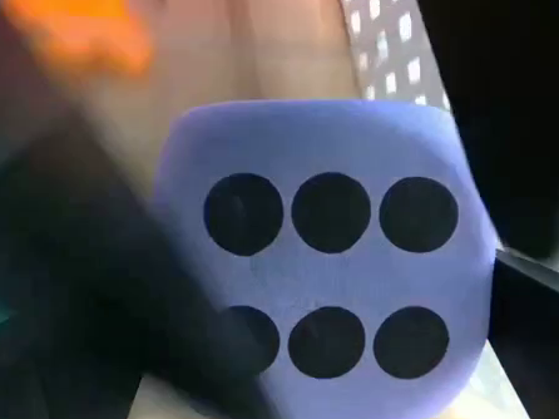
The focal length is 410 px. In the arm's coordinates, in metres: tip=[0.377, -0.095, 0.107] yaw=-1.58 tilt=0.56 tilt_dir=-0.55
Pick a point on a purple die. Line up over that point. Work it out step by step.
Purple die: pixel (321, 277)
Spot straight below the gripper: (326, 269)
Offset right in the picture ~ -0.008 m
Offset up in the picture ~ 0.000 m
Picture right, in the arm's axes = (cos(yaw), sin(yaw)) = (cos(-1.58), sin(-1.58)) = (-0.009, -1.000)
Picture up, in the arm's axes = (-sin(yaw), cos(yaw)) = (1.000, -0.009)
Move = offset right * picture right + offset up * picture up = -0.008 * (-0.009, -1.000) + 0.000 * (1.000, -0.009) = (0.000, 0.008) m
Goal = tip + move = (0.377, -0.095) + (0.000, 0.008) = (0.377, -0.087) m
Distance to move = sqrt(0.000**2 + 0.008**2) = 0.008 m
Lined up before the move (within 0.02 m)? 0.008 < 0.02, so yes
